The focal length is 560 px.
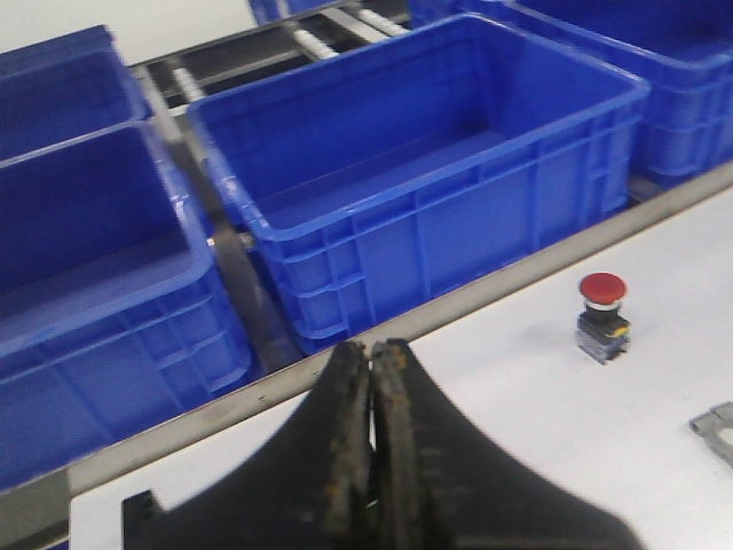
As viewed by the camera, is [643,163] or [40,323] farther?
[643,163]

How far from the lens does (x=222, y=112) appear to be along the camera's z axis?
2.320ft

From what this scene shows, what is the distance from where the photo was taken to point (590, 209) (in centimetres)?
63.4

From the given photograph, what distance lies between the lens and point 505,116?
811 mm

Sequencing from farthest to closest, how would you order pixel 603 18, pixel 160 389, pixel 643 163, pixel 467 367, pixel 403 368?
pixel 603 18 → pixel 643 163 → pixel 467 367 → pixel 160 389 → pixel 403 368

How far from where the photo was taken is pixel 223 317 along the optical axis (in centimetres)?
50.0

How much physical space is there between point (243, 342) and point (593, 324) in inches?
12.92

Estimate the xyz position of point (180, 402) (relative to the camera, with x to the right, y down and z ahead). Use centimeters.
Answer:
(-17.2, 14.1, 51.8)

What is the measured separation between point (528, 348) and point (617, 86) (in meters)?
0.296

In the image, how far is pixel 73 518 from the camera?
1.620ft

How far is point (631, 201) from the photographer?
67.6 centimetres

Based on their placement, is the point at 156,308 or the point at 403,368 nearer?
the point at 403,368

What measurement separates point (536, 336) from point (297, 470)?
528mm

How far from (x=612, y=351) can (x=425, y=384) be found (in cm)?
46.8

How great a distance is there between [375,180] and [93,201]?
0.361 meters

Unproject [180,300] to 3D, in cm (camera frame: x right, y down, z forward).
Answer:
(-15.1, 4.1, 45.5)

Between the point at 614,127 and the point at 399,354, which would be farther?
the point at 614,127

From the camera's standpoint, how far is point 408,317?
58.0cm

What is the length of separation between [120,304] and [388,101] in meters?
0.497

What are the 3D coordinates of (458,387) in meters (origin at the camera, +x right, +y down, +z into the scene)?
(0.086, 0.130, 0.529)

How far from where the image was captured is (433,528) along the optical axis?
2.51 inches

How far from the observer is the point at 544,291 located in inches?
24.37

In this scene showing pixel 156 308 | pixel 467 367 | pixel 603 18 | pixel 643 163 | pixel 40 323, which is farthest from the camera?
pixel 603 18
